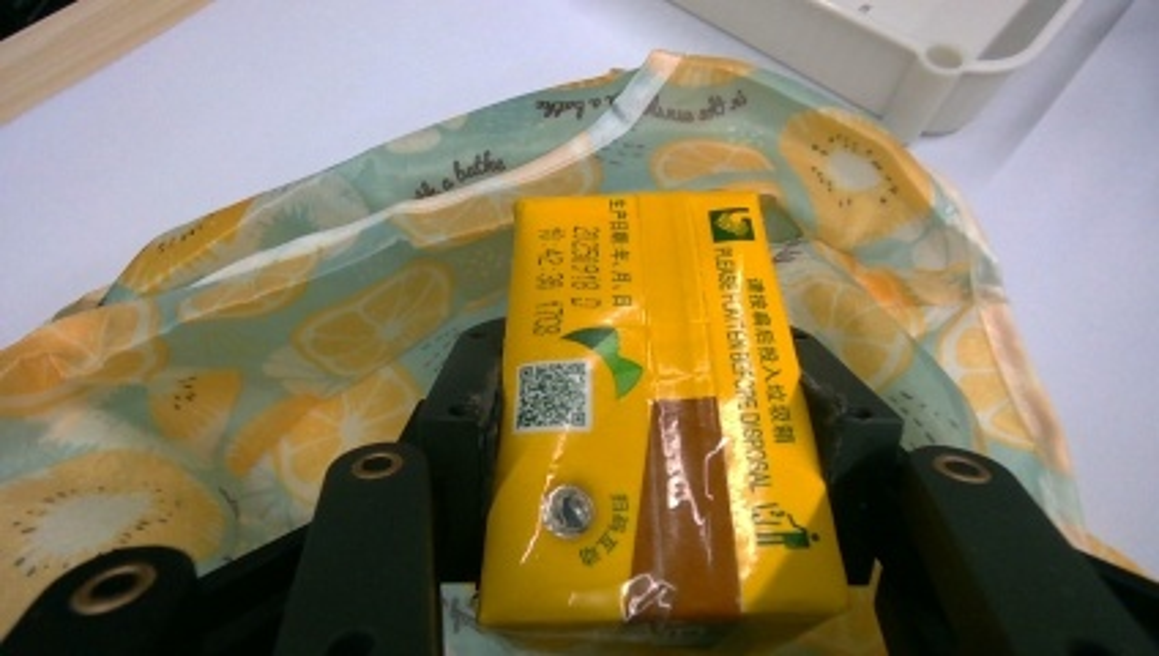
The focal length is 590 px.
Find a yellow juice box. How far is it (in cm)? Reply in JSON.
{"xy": [662, 520], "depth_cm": 7.2}
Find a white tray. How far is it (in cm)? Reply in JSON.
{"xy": [914, 58], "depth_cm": 20.6}
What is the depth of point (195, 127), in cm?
25.0
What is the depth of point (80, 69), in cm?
26.9
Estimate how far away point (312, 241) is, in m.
0.14
